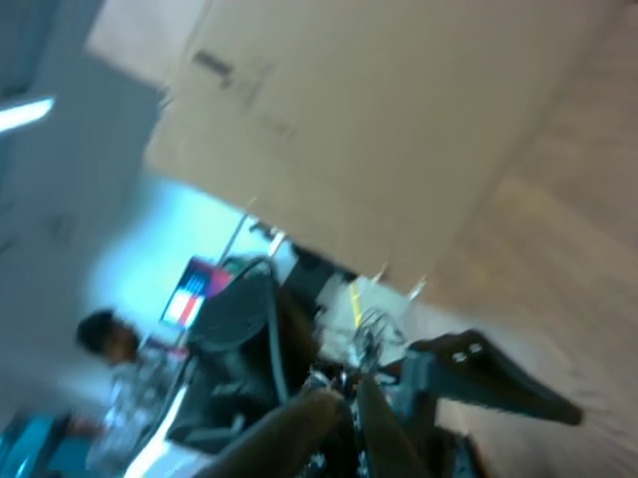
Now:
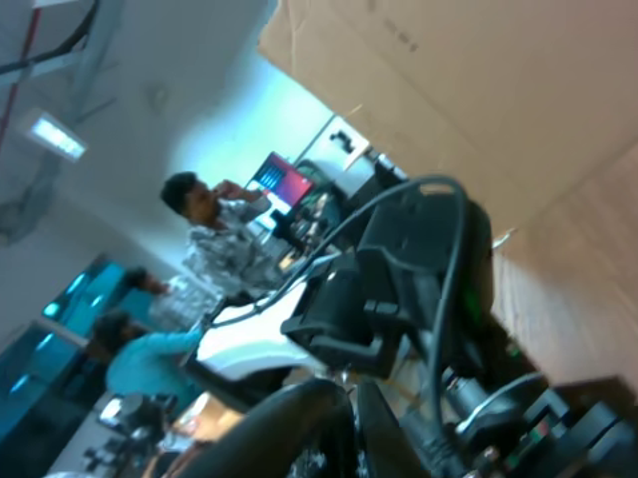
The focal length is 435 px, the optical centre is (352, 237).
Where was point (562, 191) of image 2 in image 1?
[456, 231]
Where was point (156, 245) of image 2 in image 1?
[84, 384]
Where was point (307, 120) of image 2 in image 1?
[224, 220]
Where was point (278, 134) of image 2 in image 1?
[197, 238]
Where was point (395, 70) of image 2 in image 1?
[279, 158]
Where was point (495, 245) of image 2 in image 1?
[414, 295]
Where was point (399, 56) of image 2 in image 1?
[280, 146]
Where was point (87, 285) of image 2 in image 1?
[7, 452]
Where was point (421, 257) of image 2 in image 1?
moved
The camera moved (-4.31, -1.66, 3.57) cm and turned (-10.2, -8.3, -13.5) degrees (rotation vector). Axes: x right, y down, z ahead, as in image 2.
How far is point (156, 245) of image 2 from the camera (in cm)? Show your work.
In image 1: (84, 384)
Lens distortion: small
Corrected for the turn = (84, 384) rotated by (10.2, 8.3, 13.5) degrees = (155, 243)
Disparity in y = 243 − 245 = -2 px, too small to triangulate
Estimated depth ≈ 502.1 cm
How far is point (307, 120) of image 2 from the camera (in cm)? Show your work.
In image 1: (224, 220)
Lens distortion: small
Corrected for the turn = (224, 220) rotated by (10.2, 8.3, 13.5) degrees = (304, 121)
Disparity in x = 304 − 307 = -3 px, too small to triangulate
Estimated depth ≈ 412.3 cm
